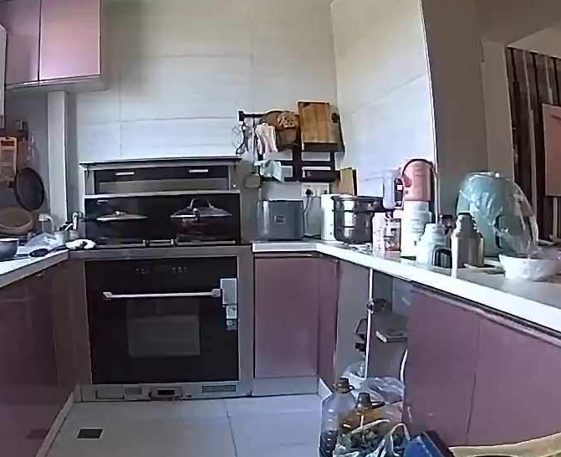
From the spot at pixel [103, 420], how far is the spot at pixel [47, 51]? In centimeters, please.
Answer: Around 201.3 cm
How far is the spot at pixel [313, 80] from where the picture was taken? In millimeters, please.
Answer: Around 3139 mm
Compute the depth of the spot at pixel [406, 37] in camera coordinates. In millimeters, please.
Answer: Around 2132 mm
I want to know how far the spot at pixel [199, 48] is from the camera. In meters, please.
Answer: Around 2.993 m
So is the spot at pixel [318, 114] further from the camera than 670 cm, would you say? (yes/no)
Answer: No
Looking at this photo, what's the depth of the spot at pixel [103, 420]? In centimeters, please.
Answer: Around 218.9 cm
